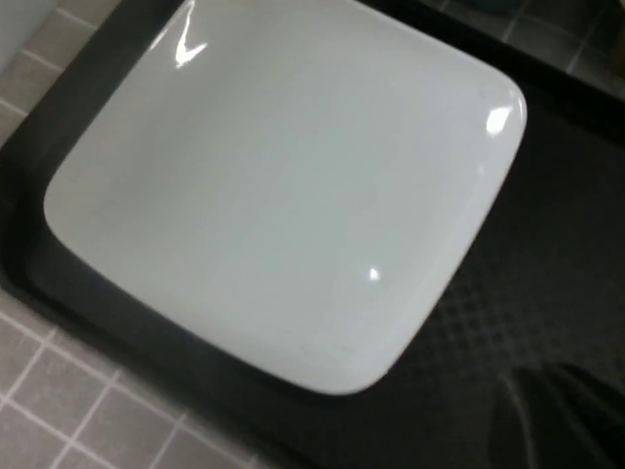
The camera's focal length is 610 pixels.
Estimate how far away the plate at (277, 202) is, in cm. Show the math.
Actual span ≈ 24.3 cm
Opposite edges: (128, 74), (457, 268)
Span in the image = sqrt((457 - 128)^2 + (268 - 74)^2) = 382 px
Distance from the camera = focal length * actual span / span in the image = 610 * 24.3 / 382 = 38.8 cm
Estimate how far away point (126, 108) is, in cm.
39.8
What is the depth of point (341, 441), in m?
0.347
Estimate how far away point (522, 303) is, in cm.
36.8
